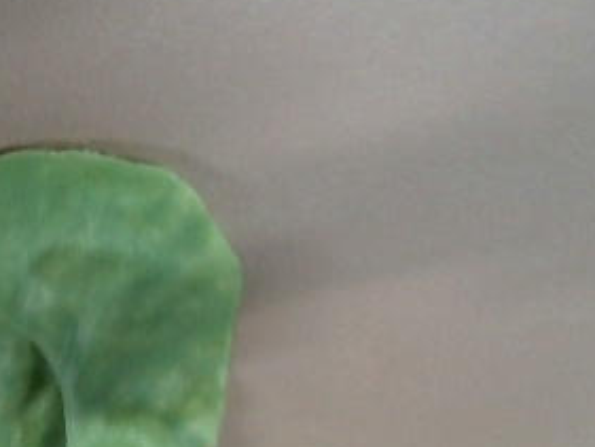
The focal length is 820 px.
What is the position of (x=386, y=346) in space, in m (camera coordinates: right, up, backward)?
(0.025, -0.036, -0.251)

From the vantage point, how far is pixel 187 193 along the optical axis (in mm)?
212

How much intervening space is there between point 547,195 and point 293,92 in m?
0.081

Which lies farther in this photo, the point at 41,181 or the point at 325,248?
the point at 325,248

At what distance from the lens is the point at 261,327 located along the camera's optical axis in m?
0.238

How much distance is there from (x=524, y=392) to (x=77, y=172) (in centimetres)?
15.9

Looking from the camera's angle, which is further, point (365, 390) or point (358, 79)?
point (365, 390)

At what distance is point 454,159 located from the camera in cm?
22.8

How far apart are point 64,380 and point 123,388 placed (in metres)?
0.017

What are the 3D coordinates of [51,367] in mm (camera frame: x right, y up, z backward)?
(-68, -40, -219)

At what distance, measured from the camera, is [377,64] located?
8.26 inches

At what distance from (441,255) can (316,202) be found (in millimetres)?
42

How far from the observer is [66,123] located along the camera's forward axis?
196mm

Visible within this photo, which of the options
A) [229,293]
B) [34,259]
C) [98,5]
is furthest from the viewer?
[229,293]

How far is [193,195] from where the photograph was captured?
21.3cm

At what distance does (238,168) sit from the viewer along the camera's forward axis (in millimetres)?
213

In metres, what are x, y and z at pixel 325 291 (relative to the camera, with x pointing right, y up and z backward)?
(0.007, -0.019, -0.237)

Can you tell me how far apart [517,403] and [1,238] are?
0.170m

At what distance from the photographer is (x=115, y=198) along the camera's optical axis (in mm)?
206

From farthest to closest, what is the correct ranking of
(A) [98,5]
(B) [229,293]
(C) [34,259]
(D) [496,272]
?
(D) [496,272] > (B) [229,293] > (C) [34,259] > (A) [98,5]

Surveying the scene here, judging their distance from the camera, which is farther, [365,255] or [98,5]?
[365,255]

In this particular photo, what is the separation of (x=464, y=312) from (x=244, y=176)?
8.2 cm

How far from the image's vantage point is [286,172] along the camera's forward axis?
0.217m
